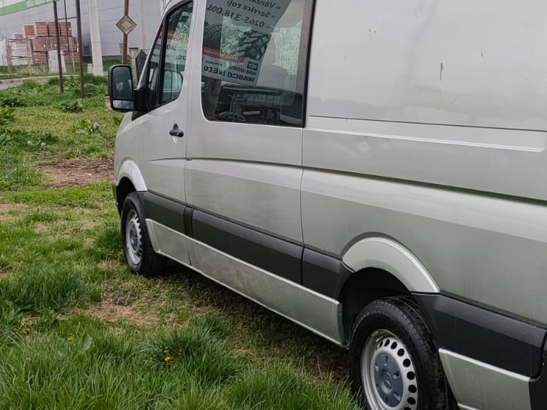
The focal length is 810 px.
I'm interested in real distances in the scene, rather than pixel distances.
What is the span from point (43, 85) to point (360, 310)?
34469mm

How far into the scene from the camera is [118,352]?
4.24m

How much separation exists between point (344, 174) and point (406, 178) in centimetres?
50

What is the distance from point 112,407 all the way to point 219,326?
171 cm

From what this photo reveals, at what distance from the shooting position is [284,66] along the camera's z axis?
13.8 feet

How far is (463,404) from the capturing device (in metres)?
3.03

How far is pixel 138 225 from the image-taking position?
21.0ft

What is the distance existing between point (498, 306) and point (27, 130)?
577 inches

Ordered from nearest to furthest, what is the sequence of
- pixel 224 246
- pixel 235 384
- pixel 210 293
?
pixel 235 384 → pixel 224 246 → pixel 210 293

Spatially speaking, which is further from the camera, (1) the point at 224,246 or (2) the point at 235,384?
(1) the point at 224,246

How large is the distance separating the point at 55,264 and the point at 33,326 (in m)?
1.69

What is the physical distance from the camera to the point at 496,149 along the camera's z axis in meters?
2.78

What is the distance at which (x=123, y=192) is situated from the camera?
6843mm

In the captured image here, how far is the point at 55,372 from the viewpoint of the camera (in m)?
3.77

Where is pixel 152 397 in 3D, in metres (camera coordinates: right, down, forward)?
(-0.53, 0.86, 3.68)

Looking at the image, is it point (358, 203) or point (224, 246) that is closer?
point (358, 203)

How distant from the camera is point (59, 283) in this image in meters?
5.74

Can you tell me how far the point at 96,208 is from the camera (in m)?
9.40

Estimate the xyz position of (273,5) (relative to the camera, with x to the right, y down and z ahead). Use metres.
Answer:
(0.01, -1.07, 4.39)

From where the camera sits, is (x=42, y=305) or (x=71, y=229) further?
(x=71, y=229)

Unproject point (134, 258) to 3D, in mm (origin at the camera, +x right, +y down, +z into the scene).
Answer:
(-1088, 425, 6621)

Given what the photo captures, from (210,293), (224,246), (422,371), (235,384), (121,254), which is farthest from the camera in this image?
(121,254)

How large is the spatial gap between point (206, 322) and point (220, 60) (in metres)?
1.60
